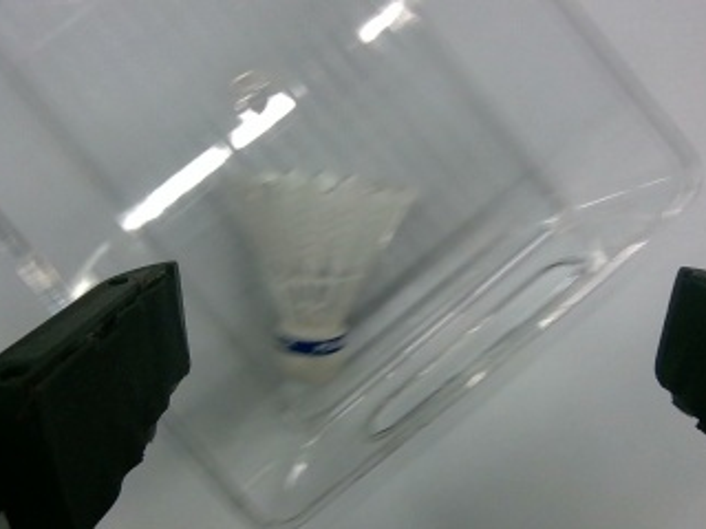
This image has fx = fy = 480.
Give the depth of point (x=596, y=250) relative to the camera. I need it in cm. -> 20.5
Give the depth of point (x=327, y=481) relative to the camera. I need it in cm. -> 20.3
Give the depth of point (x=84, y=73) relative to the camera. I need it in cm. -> 20.4
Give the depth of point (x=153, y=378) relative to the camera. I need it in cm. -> 8.0
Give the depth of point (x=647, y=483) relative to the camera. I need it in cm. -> 20.5
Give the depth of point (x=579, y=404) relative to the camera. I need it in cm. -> 20.4
